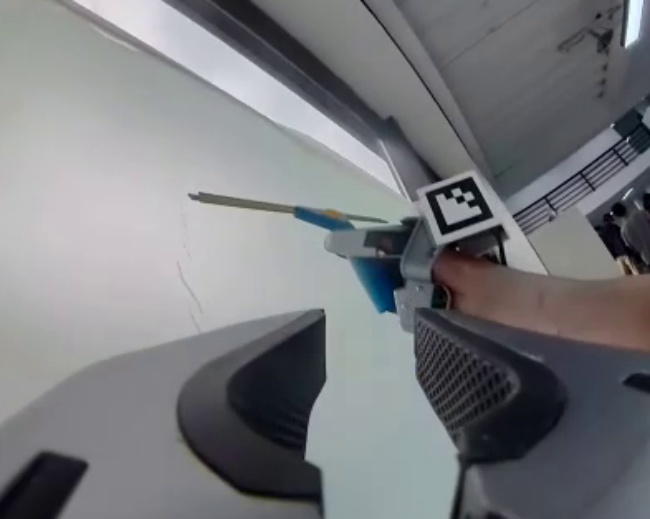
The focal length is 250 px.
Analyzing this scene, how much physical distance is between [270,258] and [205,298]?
0.109 metres

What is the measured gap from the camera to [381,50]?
0.805 m

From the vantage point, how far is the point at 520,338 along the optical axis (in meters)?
0.062

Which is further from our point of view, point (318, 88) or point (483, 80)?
point (483, 80)

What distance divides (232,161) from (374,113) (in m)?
1.040

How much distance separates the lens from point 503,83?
4.138 feet

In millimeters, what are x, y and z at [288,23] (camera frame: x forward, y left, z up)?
(674, 177, 854)

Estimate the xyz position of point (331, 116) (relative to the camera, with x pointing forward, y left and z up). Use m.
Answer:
(1.002, -0.014, 0.637)

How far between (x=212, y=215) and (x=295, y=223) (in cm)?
14.3

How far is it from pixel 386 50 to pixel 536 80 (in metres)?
1.607

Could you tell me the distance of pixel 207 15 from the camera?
0.546m

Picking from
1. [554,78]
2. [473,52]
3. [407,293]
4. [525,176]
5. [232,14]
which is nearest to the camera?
[407,293]

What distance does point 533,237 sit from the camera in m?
1.341

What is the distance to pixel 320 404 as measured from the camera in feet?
0.977

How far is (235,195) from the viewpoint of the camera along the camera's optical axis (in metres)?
0.351

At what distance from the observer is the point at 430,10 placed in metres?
0.809

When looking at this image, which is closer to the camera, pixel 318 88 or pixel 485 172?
pixel 318 88

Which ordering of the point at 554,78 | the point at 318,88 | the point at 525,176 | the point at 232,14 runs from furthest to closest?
the point at 525,176 → the point at 554,78 → the point at 318,88 → the point at 232,14

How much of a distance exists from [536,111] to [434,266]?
2648mm

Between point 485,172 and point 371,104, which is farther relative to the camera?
point 485,172

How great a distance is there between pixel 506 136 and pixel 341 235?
101.97 inches

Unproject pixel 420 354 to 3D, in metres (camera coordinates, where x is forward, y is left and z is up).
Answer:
(0.101, -0.038, -0.041)

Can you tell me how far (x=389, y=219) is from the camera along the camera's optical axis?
714mm
